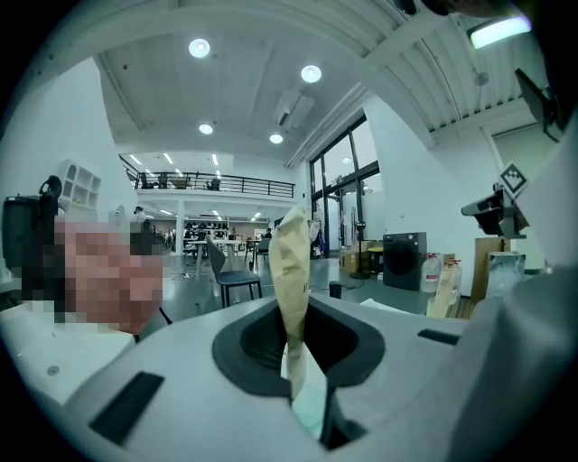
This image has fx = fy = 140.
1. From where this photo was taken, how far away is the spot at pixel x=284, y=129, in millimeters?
The spot at pixel x=284, y=129 sits about 5191 mm away.
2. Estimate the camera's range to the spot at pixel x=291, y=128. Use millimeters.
It's roughly 4666 mm from the lens.
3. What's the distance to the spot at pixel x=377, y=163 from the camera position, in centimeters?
294 cm from the camera.
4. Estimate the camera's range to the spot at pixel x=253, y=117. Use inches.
The spot at pixel x=253, y=117 sits about 181 in away.
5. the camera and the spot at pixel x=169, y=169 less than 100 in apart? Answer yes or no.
no
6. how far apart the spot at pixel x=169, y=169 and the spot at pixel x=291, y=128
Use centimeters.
They're about 798 cm apart.
